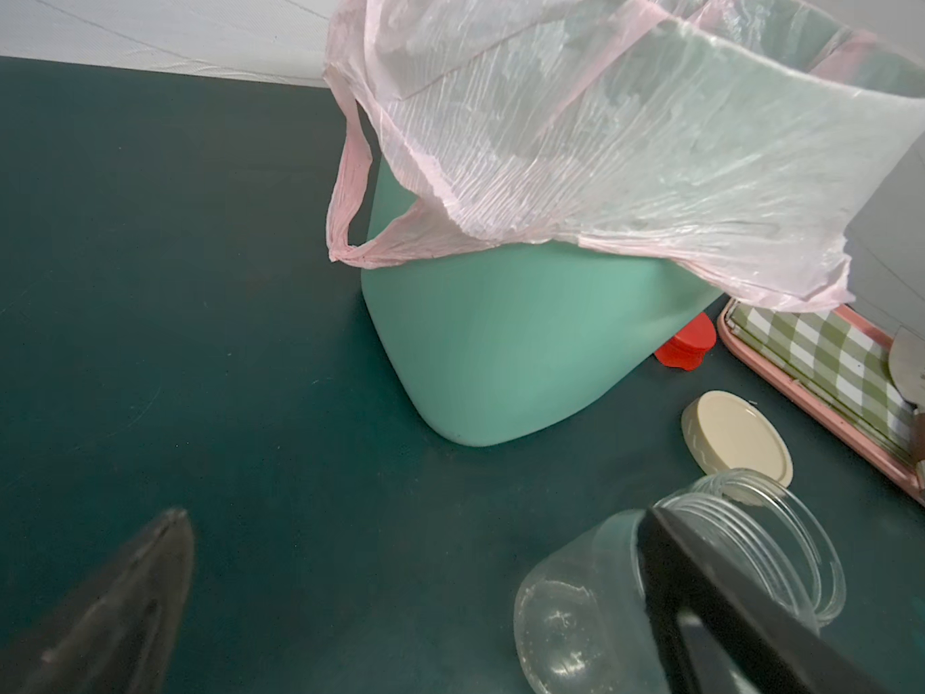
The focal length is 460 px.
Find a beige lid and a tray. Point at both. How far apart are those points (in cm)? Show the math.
Beige lid: pixel (729, 436), depth ≈ 36.3 cm
Tray: pixel (775, 377), depth ≈ 43.6 cm
Gap in the image plane ≈ 9.9 cm
Depth gap = 43.6 − 36.3 = 7.3 cm
Distance = √(gap in the image plane² + depth gap²) = √(9.9² + 7.3²) = 12.3 cm
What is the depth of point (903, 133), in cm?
15.4
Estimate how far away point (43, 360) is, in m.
0.28
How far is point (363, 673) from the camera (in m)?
0.22
